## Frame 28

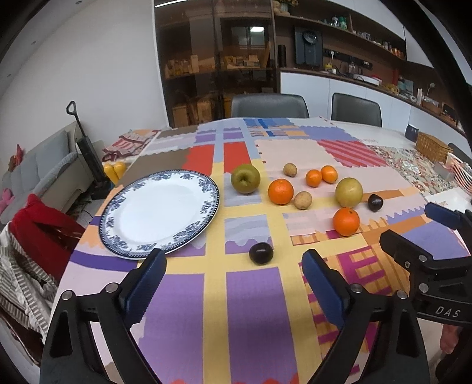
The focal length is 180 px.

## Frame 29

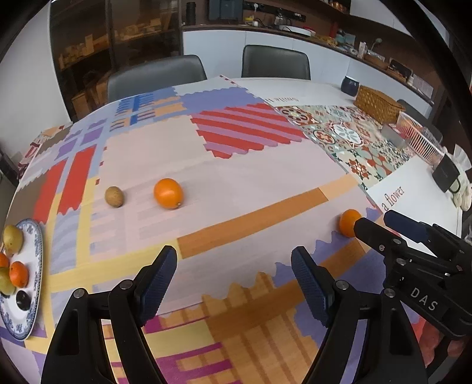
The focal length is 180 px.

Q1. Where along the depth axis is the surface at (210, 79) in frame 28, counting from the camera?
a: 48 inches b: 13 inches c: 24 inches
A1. a: 48 inches

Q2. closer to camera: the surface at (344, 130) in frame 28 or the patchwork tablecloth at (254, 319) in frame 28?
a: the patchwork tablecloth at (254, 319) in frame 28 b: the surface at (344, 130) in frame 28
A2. a: the patchwork tablecloth at (254, 319) in frame 28

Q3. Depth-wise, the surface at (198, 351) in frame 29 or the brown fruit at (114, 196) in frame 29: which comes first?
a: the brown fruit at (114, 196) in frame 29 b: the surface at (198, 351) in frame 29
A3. b: the surface at (198, 351) in frame 29

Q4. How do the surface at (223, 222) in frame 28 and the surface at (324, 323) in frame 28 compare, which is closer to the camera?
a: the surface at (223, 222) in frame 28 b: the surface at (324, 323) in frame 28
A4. b: the surface at (324, 323) in frame 28

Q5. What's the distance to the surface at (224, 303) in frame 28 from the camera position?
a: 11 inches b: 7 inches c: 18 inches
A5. b: 7 inches

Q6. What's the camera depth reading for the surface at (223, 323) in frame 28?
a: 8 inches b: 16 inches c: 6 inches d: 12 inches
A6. c: 6 inches

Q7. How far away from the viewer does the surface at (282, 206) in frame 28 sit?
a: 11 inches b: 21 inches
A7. a: 11 inches

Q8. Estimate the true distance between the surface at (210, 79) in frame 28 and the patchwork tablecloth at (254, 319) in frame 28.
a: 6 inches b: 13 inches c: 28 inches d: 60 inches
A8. d: 60 inches

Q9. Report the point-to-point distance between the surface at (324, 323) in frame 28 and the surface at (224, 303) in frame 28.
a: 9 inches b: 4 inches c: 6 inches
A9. b: 4 inches

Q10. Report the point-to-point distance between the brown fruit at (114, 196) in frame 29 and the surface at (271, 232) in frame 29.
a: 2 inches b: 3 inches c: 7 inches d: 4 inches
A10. c: 7 inches

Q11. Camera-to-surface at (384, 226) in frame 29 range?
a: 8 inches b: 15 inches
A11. a: 8 inches

